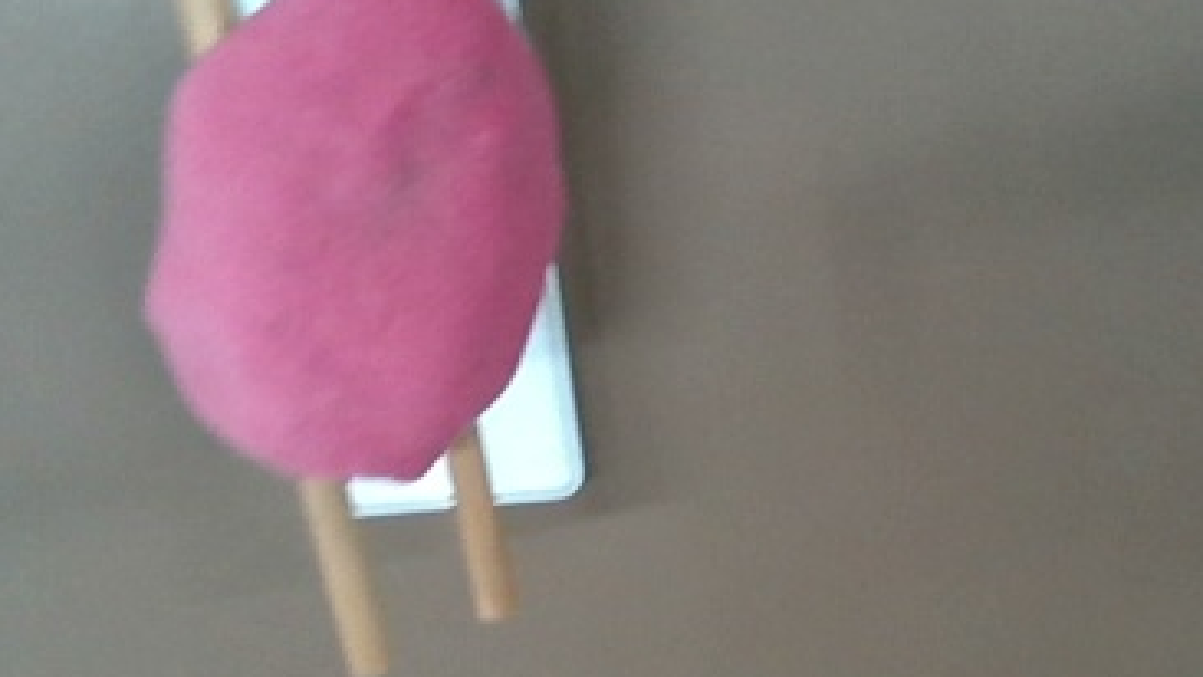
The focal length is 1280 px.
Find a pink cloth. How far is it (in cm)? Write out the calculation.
Location: (363, 172)
Edge pixels: (165, 177), (559, 229)
Span in pixels = √((559 − 165)² + (229 − 177)²) = 397 px
Actual span ≈ 12.2 cm
Distance from the camera = focal length × actual span / span in pixels = 1280 × 12.2 / 397 = 39.3 cm
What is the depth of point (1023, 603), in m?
0.562
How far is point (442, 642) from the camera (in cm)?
57.5
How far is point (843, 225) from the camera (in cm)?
49.9
